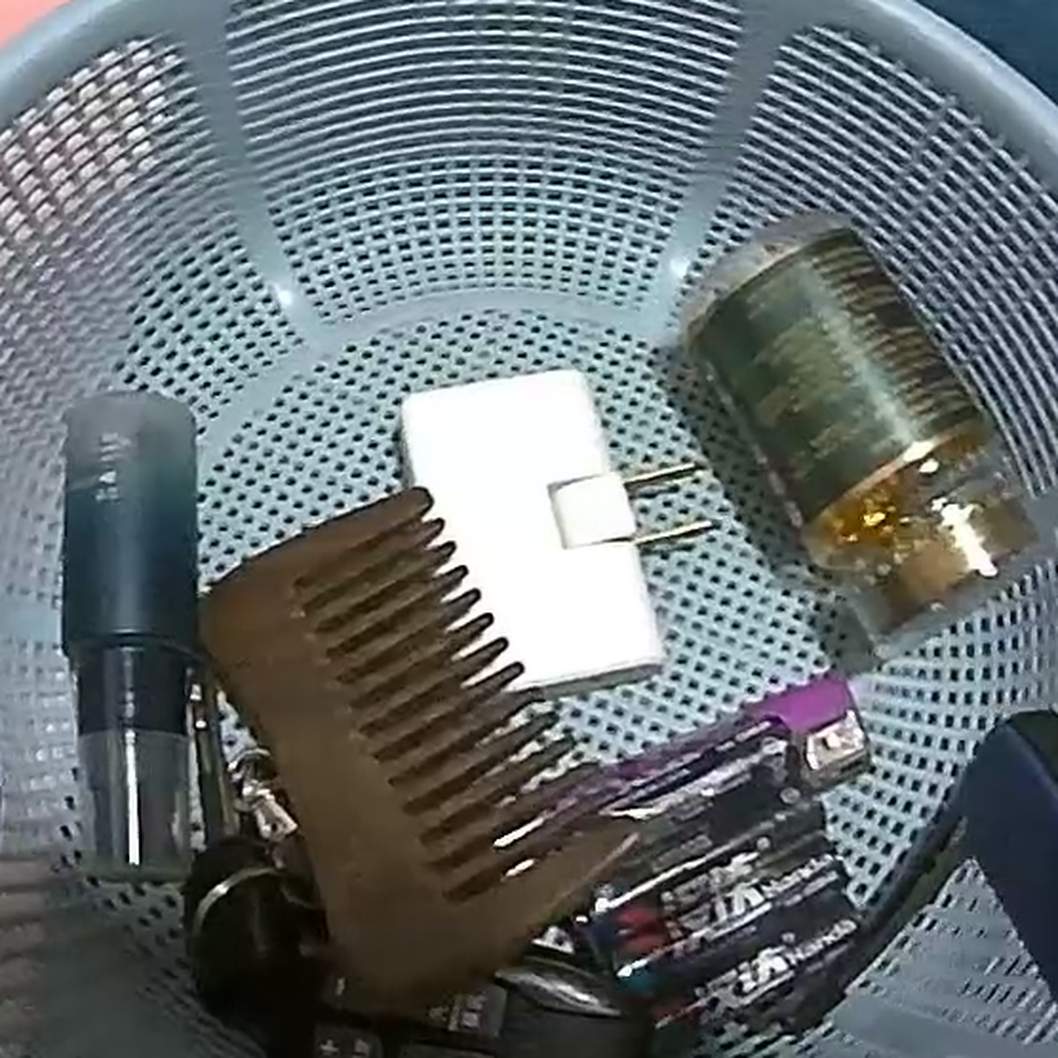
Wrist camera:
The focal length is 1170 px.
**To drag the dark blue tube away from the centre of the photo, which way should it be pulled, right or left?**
Left.

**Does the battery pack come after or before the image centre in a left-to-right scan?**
After.

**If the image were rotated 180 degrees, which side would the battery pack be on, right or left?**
Left.

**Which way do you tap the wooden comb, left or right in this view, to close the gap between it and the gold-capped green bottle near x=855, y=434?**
Right.

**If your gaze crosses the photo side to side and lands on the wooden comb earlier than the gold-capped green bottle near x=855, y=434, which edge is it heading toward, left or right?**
Right.

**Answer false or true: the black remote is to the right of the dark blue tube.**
True.

